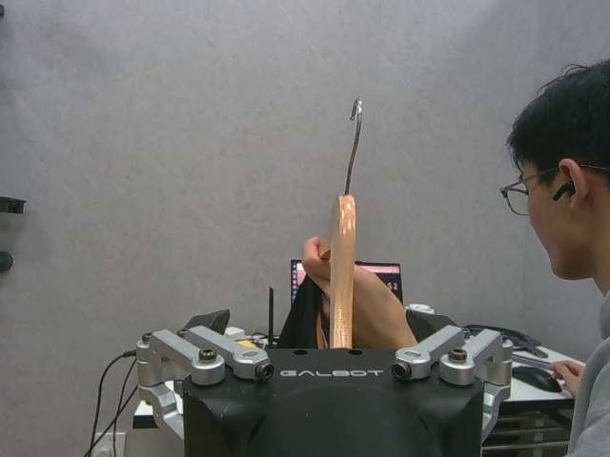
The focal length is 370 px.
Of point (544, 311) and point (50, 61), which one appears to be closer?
point (50, 61)

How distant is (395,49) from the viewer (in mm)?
1235

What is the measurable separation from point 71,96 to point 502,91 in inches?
55.54

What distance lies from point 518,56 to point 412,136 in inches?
20.39

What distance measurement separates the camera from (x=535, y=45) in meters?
1.335

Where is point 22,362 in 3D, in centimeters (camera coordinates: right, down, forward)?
(-78.6, 37.2, 103.8)

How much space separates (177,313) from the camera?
3.661 feet

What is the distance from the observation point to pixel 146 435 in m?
1.073

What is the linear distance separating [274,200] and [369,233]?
1.090 feet

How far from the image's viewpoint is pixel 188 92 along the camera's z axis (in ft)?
3.657

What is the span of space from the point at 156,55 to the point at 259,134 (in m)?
0.379

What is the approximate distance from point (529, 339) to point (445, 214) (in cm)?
49.5

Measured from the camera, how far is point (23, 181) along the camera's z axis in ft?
3.398

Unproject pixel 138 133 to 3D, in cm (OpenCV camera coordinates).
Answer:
(-47.7, -28.8, 109.0)

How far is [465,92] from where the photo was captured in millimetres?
1286

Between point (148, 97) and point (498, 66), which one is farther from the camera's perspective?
point (498, 66)

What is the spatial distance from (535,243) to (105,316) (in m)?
1.431

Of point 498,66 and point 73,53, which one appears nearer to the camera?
point 73,53

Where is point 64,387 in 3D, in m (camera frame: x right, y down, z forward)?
(-0.680, 0.451, 1.058)

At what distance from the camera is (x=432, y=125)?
1.263m

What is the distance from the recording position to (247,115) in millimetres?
1148
